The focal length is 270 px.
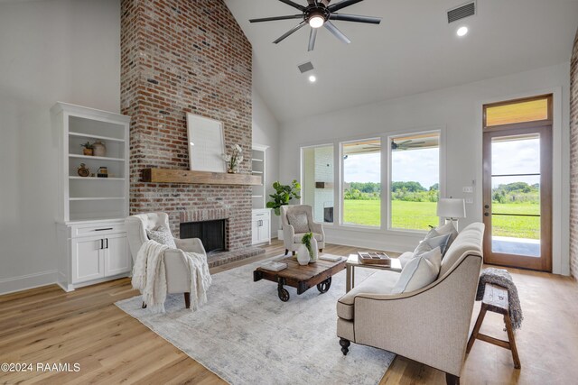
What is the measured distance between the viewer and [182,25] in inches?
174

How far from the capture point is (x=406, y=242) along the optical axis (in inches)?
207

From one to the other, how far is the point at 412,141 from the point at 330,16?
10.5 ft

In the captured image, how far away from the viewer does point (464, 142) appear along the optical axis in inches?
184

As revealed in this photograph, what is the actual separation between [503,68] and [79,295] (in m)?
6.73

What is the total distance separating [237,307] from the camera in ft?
9.37

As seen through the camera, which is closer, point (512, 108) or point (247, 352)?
point (247, 352)

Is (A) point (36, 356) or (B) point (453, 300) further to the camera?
(A) point (36, 356)

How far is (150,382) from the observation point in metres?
1.76

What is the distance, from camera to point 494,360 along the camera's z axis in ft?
6.57

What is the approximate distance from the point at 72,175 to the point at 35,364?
105 inches

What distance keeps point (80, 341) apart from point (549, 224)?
599 centimetres

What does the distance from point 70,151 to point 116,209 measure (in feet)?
3.31

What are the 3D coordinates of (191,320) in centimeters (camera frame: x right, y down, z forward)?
(-93, 121, 257)

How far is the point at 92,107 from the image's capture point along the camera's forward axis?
13.1ft

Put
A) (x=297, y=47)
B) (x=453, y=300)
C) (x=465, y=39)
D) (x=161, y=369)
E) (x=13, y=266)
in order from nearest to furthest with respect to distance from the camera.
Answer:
(x=453, y=300)
(x=161, y=369)
(x=13, y=266)
(x=465, y=39)
(x=297, y=47)

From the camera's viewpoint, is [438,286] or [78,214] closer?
[438,286]

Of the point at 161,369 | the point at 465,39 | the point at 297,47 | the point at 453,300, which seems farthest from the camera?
the point at 297,47

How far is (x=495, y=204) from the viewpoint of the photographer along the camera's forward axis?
4.48 meters

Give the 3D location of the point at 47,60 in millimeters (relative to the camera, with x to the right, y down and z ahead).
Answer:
(-3193, -1743, 3590)

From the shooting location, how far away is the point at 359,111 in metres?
5.85

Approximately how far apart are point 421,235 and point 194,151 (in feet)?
14.3

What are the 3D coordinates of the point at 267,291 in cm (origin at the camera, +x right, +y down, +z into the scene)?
(-26, 120, 327)
